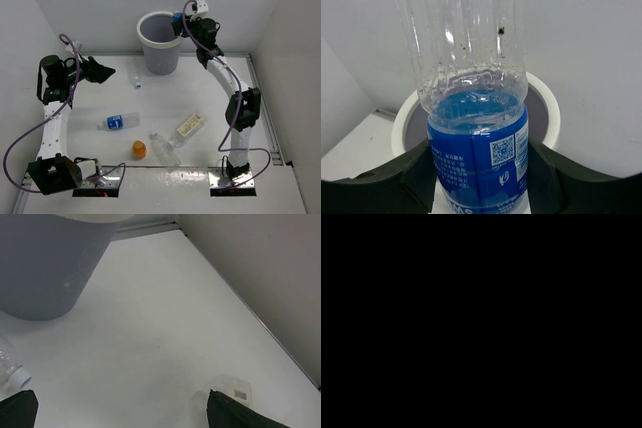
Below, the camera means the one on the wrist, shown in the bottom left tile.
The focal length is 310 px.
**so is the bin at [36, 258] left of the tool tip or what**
yep

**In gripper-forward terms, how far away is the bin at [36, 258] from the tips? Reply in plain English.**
The bin at [36, 258] is 0.302 meters ahead.

